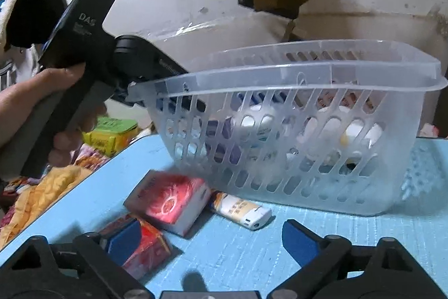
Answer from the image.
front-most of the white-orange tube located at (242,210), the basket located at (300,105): basket
